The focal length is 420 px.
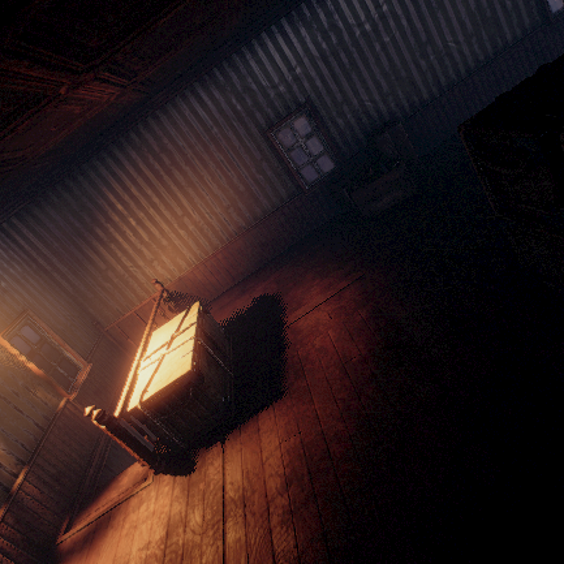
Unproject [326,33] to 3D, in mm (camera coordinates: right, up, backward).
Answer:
(846, 4735, -7829)

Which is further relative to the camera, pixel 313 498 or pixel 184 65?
pixel 184 65

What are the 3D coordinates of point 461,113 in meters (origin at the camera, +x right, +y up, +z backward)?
(3.82, 3.56, -8.66)

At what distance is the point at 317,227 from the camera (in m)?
9.18

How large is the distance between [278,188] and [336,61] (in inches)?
106

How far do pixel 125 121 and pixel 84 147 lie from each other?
3.01 feet

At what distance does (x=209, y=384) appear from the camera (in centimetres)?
532

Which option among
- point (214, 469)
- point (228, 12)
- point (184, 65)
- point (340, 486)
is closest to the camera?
point (340, 486)

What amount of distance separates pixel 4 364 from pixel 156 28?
17.8ft

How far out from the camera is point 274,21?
24.9ft

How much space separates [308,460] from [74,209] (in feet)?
22.8

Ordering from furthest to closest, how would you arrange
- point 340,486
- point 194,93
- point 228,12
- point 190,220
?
point 190,220 → point 194,93 → point 228,12 → point 340,486

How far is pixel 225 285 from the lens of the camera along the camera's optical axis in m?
9.41

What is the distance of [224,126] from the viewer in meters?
8.22

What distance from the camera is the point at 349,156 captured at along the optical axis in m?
8.74

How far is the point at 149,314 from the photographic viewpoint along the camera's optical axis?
942 cm

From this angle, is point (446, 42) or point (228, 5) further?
point (446, 42)

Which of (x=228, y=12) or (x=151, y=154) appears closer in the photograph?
(x=228, y=12)

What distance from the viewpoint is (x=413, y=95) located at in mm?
8443

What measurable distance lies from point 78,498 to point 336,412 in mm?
4313

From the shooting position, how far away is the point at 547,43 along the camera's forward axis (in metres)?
8.35

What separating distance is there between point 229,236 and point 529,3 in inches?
302

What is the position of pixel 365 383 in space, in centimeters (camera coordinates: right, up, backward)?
(90, -109, -446)
